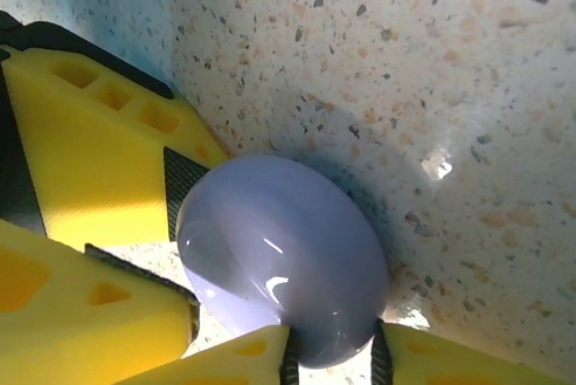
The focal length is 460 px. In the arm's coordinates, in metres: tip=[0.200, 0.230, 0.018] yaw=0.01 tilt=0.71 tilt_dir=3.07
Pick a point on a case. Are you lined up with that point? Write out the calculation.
Case: pixel (280, 253)
Spot straight below the gripper: (335, 345)
Error right in the picture ≈ -0.008 m
Error up in the picture ≈ 0.023 m
Picture right, in the arm's axes = (cos(yaw), sin(yaw)) = (cos(0.01), sin(0.01)) = (1.000, 0.010)
Picture up, in the arm's axes = (-sin(yaw), cos(yaw)) = (-0.010, 1.000)
Move = error right × picture right + error up × picture up = -0.008 × (1.000, 0.010) + 0.023 × (-0.010, 1.000) = (-0.008, 0.023) m
Goal = tip + move = (0.200, 0.230) + (-0.008, 0.023) = (0.192, 0.253) m
Length of the move = √((-0.008)² + 0.023²) = 0.024 m
Lined up (within 0.02 m)? 0.024 ≥ 0.02, so no
